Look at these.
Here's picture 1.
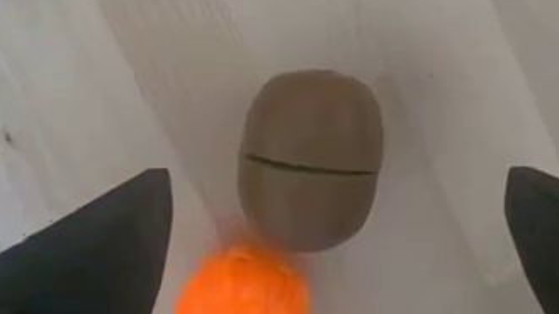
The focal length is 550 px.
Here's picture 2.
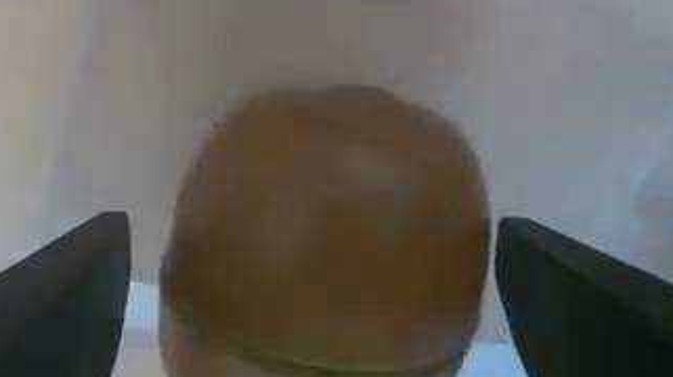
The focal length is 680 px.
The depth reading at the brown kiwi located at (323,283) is 9.8 cm.
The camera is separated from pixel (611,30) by 13.8 cm.
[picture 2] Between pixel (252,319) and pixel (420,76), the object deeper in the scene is pixel (420,76).
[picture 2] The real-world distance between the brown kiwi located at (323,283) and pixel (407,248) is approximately 1.3 cm.
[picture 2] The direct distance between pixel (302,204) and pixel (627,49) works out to 8.2 cm.
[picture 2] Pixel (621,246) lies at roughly 16.4 cm from the camera.
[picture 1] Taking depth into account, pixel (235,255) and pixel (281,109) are 6.4 cm apart.
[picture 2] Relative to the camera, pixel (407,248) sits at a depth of 10.1 cm.
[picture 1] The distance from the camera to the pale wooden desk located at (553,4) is 20.0 cm.
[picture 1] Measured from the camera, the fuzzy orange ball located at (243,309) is 20.8 cm away.
